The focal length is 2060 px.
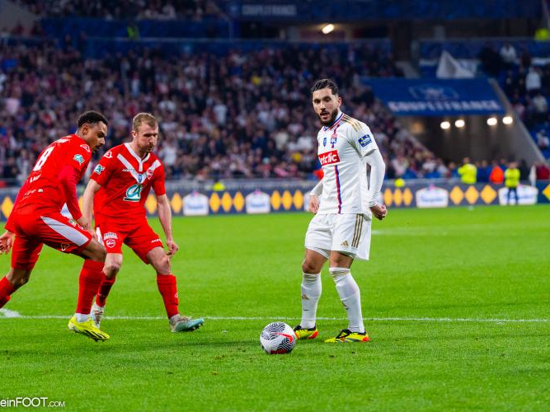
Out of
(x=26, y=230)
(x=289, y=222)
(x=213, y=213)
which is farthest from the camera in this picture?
(x=213, y=213)

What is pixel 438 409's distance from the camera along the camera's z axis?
37.8 feet

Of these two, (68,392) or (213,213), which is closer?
(68,392)

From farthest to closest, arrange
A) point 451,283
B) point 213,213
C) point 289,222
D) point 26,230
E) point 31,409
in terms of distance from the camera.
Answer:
point 213,213, point 289,222, point 451,283, point 26,230, point 31,409

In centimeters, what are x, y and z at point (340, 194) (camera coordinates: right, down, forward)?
(55, -10, 1755)

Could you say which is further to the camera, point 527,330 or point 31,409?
point 527,330

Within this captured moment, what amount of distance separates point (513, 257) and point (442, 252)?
293 centimetres

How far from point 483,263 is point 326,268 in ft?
8.48

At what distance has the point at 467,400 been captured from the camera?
39.1ft

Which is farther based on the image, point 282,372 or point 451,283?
point 451,283

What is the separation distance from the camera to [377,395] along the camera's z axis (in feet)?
40.5

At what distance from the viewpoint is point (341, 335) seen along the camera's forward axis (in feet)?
56.1

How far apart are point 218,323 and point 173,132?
194 ft

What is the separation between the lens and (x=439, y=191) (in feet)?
243

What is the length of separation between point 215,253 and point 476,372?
24229 mm

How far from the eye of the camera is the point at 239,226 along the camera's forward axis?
180 ft

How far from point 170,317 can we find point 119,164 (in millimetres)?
1493

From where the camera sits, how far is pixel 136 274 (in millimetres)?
30975

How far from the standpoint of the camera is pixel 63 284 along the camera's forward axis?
1113 inches

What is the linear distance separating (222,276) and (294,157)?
166 ft

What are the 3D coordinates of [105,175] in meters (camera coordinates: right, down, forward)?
(-1.57, -0.28, 19.04)

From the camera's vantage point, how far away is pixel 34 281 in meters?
29.2

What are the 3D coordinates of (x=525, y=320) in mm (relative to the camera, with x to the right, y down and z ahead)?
(2341, 1067, 19261)
